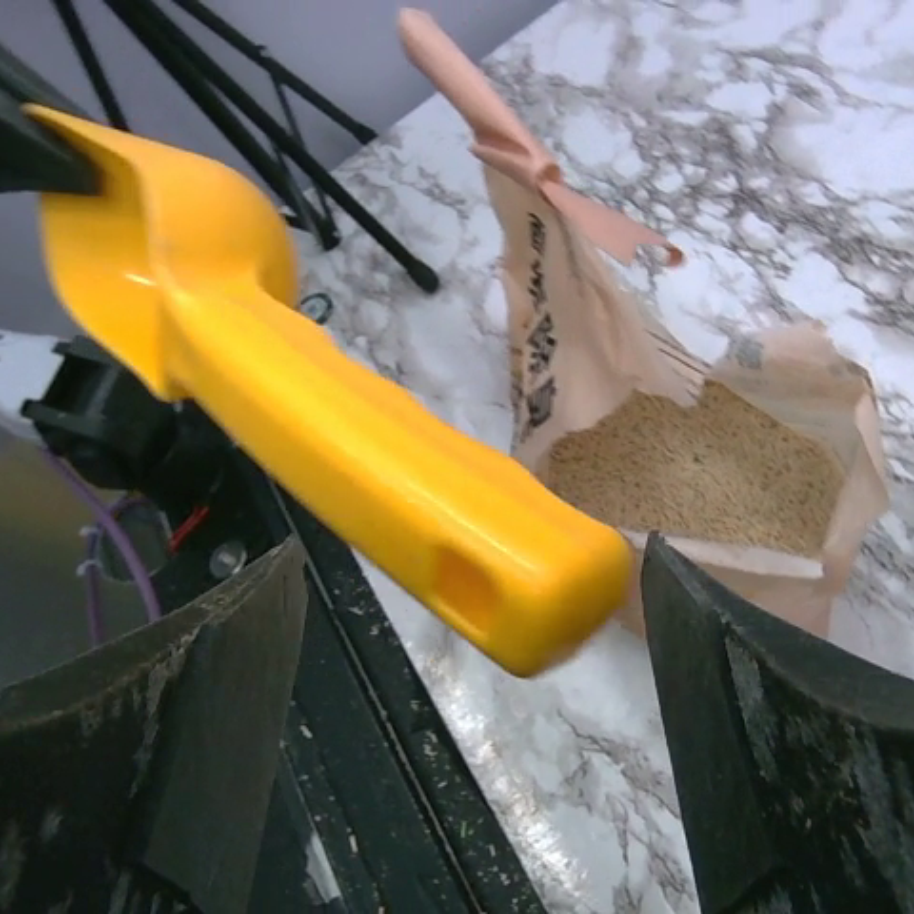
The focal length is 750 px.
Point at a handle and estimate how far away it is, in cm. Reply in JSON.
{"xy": [518, 570], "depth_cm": 10.0}
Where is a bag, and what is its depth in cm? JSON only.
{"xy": [747, 456], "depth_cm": 35.4}
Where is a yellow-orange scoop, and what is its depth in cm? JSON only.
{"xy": [176, 261], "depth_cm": 15.4}
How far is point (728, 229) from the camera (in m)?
0.544
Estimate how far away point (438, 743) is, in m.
0.443
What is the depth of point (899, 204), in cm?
50.4
